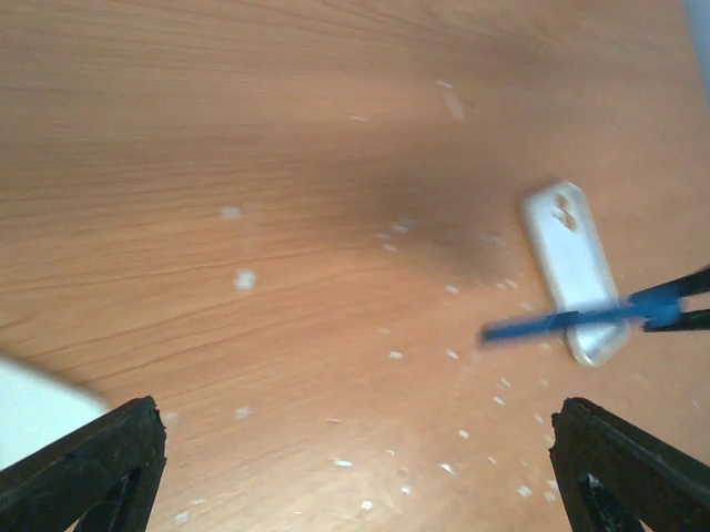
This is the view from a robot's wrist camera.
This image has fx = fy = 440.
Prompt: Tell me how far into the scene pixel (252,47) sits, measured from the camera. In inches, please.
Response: ~10.2 inches

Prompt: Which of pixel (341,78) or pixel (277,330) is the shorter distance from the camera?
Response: Pixel (277,330)

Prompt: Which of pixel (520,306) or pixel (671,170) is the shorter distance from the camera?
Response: Pixel (520,306)

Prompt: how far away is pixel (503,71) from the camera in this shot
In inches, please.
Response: ~14.7 inches

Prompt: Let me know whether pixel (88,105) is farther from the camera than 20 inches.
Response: No

